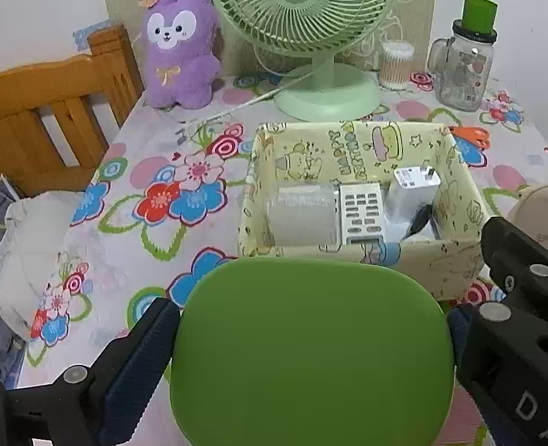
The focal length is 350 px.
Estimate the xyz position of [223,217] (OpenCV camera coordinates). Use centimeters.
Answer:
(-5.8, -0.6, 40.0)

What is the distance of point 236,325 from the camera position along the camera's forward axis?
0.108 m

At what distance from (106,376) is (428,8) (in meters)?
0.668

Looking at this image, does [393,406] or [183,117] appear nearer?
[393,406]

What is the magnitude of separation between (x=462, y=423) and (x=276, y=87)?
1.827 ft

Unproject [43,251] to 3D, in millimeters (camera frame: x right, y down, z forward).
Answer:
(-370, 49, 470)

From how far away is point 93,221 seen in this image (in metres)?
0.418

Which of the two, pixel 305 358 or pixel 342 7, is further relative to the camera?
pixel 342 7

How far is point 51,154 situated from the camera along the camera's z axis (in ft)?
2.488

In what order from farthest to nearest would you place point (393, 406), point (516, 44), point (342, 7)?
point (516, 44)
point (342, 7)
point (393, 406)

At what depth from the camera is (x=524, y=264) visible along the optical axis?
0.086 metres

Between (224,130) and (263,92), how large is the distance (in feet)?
0.391

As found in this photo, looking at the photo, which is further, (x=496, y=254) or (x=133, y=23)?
(x=133, y=23)

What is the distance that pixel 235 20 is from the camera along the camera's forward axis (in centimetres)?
38.6

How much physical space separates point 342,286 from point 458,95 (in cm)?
50.4

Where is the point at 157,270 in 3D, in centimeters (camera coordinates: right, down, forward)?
(-12.6, 5.1, 36.2)

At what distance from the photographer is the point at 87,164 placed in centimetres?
77.2

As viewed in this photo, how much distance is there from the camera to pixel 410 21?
0.518m

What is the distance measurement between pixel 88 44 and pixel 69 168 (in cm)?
35.0

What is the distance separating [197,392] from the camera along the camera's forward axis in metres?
0.100

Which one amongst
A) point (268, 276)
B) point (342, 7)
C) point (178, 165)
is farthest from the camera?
point (178, 165)

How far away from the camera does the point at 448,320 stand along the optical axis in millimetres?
104
